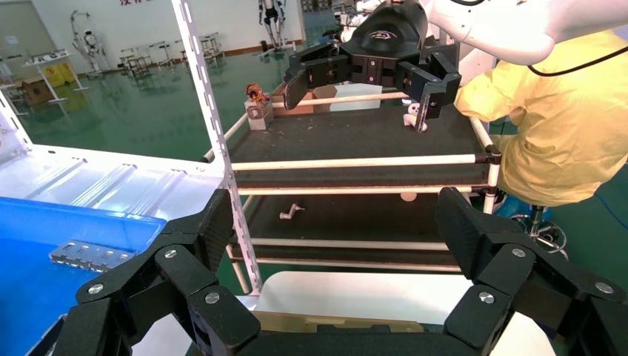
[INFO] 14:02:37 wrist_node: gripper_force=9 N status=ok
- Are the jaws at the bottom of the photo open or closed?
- Open
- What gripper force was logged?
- 9 N
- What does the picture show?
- A robot gripper's view of a tiered rack with dark shelves and a few small items, with another robot arm above it, a blue bin to the left and a person in yellow to the right.
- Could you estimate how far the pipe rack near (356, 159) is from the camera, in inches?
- 45.7 in
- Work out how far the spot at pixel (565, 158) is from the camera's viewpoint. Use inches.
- 42.8 in
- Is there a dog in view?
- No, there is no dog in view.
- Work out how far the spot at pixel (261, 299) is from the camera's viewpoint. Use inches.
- 28.8 in
